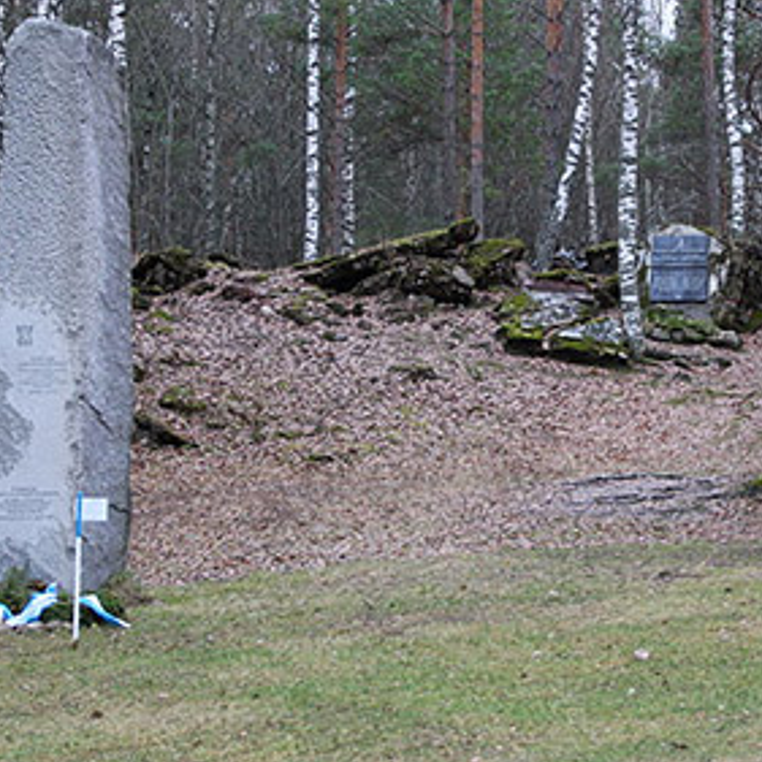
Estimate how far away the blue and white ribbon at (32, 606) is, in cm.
743.4
